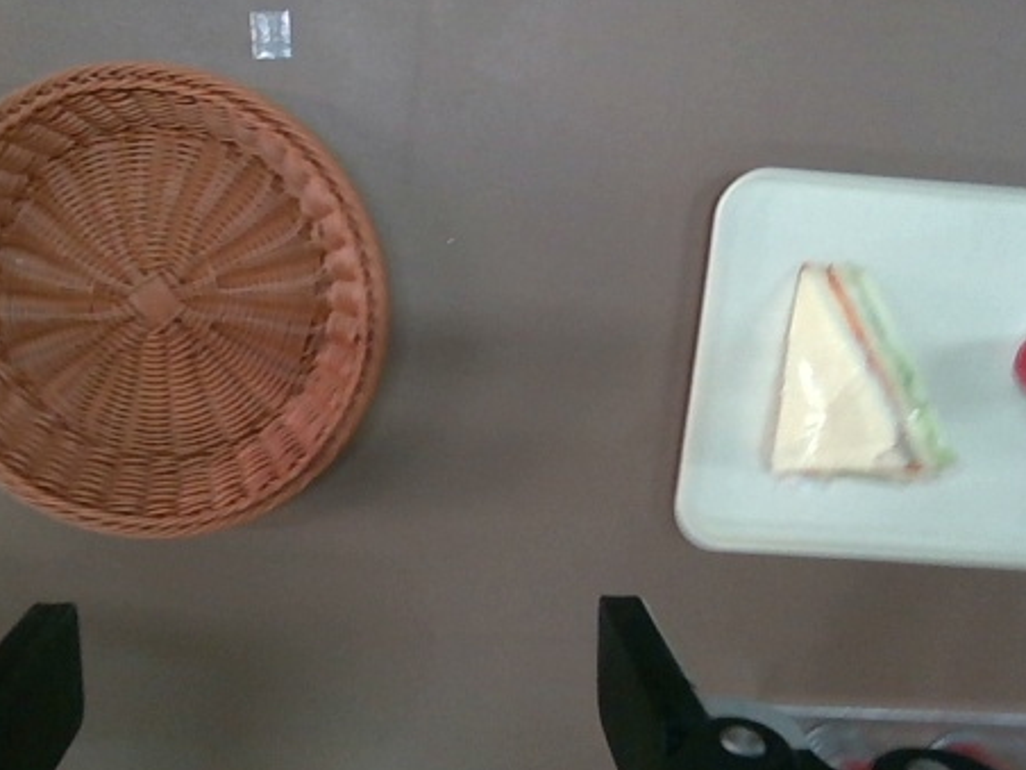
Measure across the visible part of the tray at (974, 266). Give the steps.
Actual size ≈ 26.9 cm
Edges: (896, 559), (919, 182)
Size in pixels = √((919 - 896)² + (559 - 182)²) = 378 px
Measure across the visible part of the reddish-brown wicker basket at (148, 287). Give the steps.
Actual size ≈ 29.0 cm
Edges: (145, 64), (145, 534)
Size in pixels = 534 - 64 = 470 px
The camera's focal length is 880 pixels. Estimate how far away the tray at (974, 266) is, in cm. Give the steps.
Depth = focal length × actual size / size in pixels = 880 × 26.9 / 378 = 62.6 cm
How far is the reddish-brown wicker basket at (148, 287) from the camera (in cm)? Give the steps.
Depth = focal length × actual size / size in pixels = 880 × 29.0 / 470 = 54.3 cm
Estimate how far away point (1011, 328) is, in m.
0.61
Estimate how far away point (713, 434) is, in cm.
61.1
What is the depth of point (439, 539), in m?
0.62
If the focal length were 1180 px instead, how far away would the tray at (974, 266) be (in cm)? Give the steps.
Depth = focal length × actual size / size in pixels = 1180 × 26.9 / 378 = 84.0 cm
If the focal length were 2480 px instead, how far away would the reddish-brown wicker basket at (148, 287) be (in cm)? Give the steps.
Depth = focal length × actual size / size in pixels = 2480 × 29.0 / 470 = 153.0 cm
